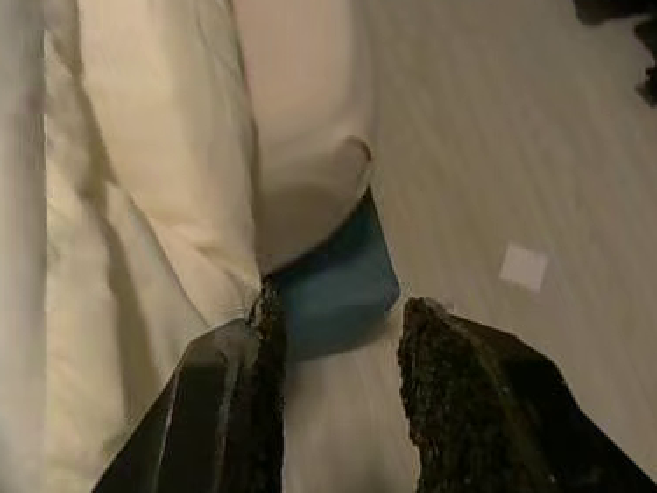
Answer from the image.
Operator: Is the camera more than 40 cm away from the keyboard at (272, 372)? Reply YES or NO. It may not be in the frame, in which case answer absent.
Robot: absent
